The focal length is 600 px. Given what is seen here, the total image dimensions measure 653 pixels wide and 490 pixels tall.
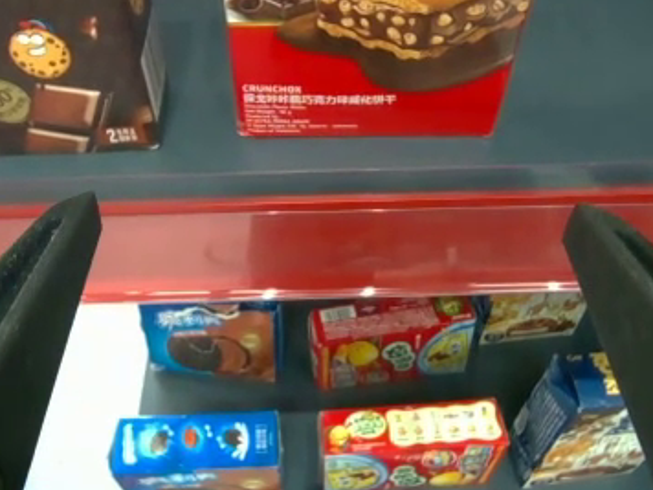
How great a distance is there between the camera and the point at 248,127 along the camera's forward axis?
0.730ft

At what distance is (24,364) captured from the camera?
89mm

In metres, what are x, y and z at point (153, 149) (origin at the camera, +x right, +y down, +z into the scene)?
(-0.066, -0.036, 0.224)

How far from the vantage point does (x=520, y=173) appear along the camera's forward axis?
0.734 feet

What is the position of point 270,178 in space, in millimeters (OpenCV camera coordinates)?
(-21, -24, 217)

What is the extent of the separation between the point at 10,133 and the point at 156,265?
2.85 inches

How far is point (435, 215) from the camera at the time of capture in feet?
0.711

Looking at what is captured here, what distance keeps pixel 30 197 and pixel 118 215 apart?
0.036 m

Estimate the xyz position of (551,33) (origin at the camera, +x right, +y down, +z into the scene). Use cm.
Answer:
(10.0, -9.5, 27.8)

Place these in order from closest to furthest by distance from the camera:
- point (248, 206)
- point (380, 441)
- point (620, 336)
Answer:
point (620, 336) → point (248, 206) → point (380, 441)

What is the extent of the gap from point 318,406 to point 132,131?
0.397 meters

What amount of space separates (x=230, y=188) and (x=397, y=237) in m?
0.063

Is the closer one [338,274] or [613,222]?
[613,222]

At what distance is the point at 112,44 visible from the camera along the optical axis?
19.1cm

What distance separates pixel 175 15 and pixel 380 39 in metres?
0.128

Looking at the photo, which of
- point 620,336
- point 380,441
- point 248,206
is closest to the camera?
point 620,336

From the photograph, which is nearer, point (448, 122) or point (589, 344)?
point (448, 122)

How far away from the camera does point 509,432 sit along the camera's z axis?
547 mm

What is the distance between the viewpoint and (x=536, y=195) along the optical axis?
22.0 cm

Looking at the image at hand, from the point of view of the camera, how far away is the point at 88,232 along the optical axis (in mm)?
117

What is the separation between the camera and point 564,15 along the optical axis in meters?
0.288

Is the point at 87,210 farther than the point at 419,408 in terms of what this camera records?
No

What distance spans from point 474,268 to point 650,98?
0.104 metres
